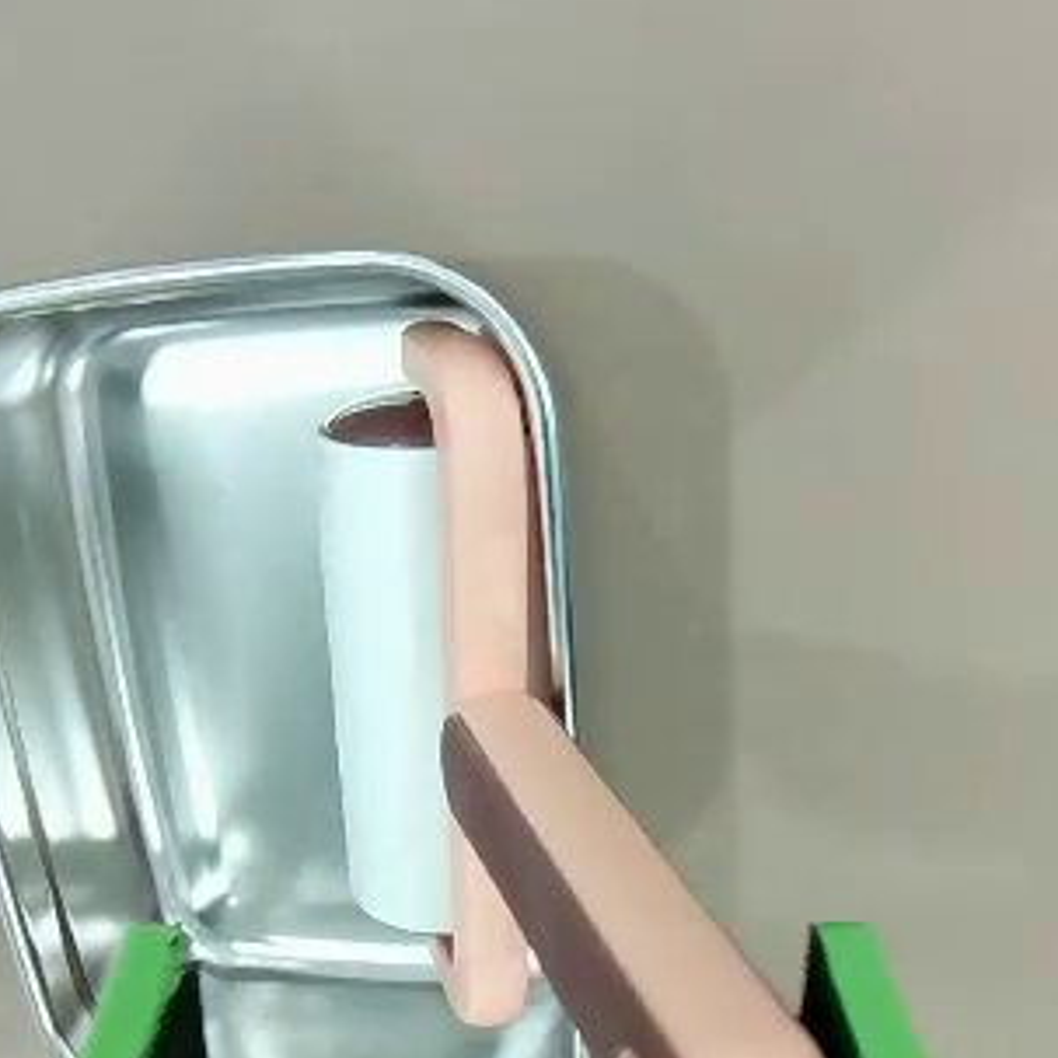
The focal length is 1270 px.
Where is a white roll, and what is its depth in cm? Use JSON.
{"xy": [375, 494], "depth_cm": 21.8}
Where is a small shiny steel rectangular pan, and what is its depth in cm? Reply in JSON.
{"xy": [106, 434], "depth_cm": 27.2}
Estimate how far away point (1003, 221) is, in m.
0.23
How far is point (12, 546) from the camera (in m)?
0.26
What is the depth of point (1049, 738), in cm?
26.4
